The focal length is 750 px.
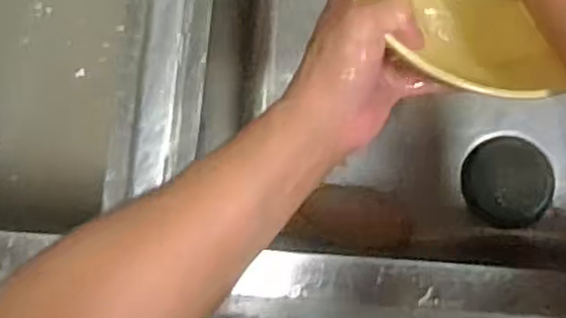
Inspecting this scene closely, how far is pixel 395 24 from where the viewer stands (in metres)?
0.42

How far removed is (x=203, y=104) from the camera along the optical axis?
45.3 centimetres

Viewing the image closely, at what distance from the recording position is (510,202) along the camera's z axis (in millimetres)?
662

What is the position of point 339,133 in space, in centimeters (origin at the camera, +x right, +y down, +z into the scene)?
(3.2, -1.5, 42.2)

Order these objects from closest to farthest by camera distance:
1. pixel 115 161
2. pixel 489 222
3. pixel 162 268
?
pixel 162 268, pixel 115 161, pixel 489 222

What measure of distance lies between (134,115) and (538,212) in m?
0.38

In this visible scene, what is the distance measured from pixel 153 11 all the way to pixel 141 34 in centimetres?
1.6

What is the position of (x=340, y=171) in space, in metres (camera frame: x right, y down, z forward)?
(0.052, 0.011, 0.672)

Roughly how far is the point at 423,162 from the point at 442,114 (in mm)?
47

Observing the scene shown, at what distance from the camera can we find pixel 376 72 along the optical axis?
0.43m

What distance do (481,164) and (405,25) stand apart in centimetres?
28.6

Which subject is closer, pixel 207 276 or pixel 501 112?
pixel 207 276

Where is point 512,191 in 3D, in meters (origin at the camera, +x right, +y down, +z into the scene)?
(0.206, 0.030, 0.661)

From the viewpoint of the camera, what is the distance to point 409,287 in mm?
434

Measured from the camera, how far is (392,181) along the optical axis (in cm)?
67.5

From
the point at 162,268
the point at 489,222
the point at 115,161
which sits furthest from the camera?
the point at 489,222

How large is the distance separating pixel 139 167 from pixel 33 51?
24.1 cm

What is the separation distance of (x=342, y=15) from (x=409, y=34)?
41 mm

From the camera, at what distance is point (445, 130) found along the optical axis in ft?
2.20

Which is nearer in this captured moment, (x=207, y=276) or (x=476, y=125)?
(x=207, y=276)

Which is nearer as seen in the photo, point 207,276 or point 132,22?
point 207,276

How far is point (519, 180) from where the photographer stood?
2.167 feet

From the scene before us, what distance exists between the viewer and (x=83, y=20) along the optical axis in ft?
2.06
